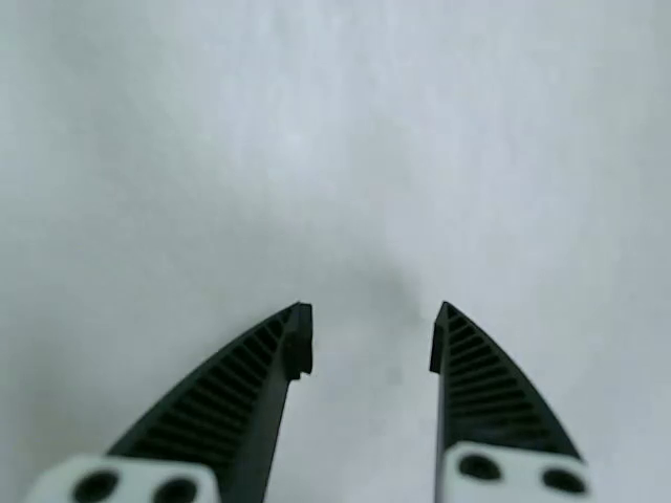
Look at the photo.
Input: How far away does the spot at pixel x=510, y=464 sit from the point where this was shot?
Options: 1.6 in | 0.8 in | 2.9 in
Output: 2.9 in
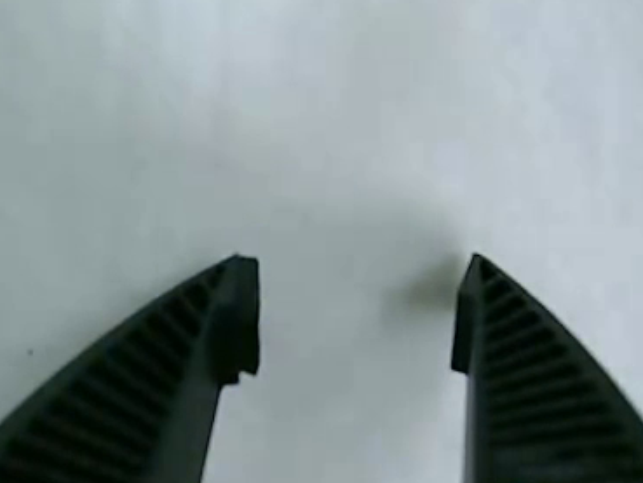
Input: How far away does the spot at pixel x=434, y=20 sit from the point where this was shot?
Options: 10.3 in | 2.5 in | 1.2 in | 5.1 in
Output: 5.1 in
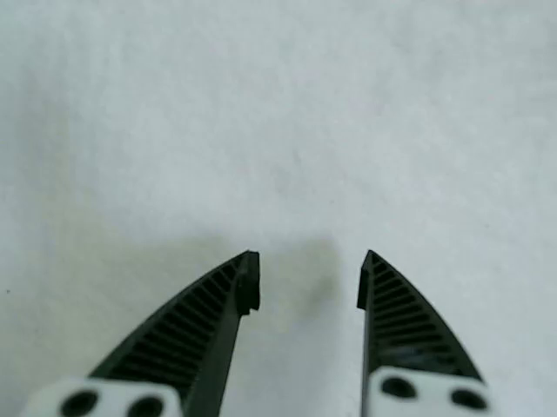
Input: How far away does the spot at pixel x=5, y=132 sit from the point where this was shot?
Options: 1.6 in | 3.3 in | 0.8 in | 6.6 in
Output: 6.6 in
